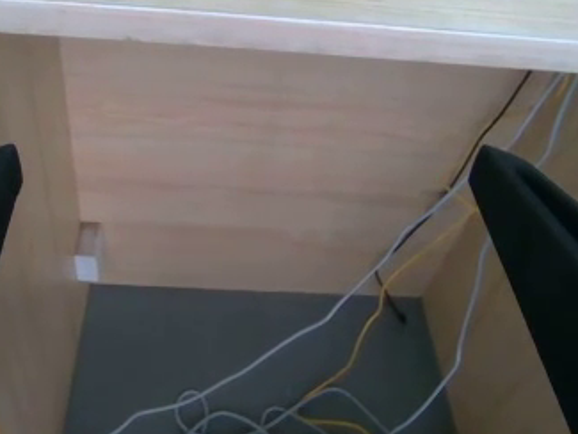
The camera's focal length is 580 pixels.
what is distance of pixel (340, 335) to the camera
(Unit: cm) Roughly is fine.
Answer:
126 centimetres
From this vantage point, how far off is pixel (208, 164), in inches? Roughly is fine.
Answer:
40 inches
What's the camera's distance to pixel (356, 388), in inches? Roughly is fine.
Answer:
47 inches
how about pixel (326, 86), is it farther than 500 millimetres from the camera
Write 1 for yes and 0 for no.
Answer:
1
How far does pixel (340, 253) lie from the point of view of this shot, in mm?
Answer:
1225 millimetres
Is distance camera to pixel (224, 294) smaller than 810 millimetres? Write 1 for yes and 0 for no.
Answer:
0
